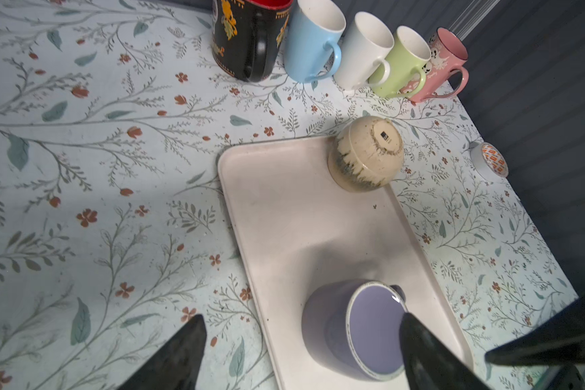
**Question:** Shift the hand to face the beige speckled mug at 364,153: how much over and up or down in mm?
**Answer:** right by 83 / up by 3

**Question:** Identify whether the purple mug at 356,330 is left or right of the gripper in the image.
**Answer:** right

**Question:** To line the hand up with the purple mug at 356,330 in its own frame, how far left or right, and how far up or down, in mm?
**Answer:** right by 44 / down by 85

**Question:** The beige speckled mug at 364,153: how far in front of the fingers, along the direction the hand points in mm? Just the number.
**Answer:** 226

